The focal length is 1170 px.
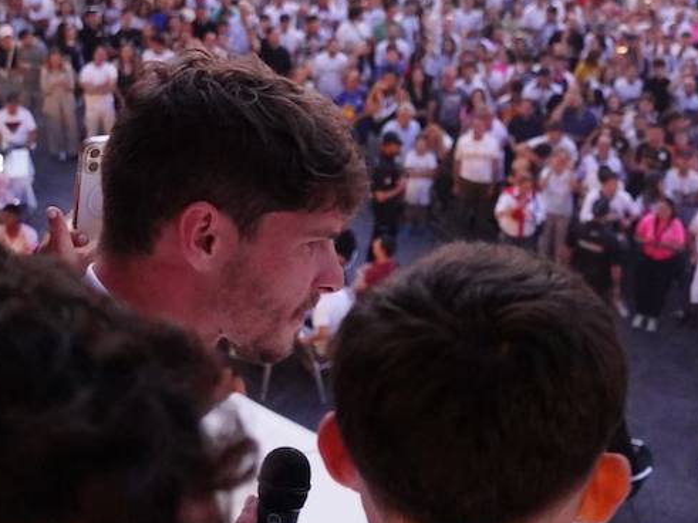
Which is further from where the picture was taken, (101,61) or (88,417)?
(101,61)

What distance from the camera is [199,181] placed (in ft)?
7.61

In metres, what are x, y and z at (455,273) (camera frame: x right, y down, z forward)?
(0.14, 0.01, 1.54)

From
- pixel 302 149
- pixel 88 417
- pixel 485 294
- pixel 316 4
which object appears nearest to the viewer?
pixel 88 417

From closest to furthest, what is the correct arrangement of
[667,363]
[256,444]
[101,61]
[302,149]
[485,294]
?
[256,444], [485,294], [302,149], [667,363], [101,61]

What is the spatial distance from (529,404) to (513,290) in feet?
0.48

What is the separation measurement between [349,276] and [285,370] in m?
0.96

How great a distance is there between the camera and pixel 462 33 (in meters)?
14.2

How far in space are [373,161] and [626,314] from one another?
2.84 meters

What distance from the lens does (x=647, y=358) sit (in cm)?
1000

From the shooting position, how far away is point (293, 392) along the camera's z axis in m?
9.13

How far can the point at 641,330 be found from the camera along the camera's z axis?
409 inches

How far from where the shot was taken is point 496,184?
11.0 m

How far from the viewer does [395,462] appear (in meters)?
1.49

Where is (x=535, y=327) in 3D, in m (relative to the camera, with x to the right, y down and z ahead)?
(0.23, 0.08, 1.47)

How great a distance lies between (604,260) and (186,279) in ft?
27.2

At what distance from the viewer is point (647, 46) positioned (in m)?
13.7

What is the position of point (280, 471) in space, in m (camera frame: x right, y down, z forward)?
(-0.12, 0.37, 2.18)

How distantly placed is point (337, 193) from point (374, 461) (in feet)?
3.06

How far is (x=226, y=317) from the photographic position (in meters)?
2.42

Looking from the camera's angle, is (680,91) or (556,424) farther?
(680,91)

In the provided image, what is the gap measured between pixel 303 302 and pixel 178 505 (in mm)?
1326

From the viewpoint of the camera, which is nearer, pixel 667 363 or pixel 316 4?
pixel 667 363
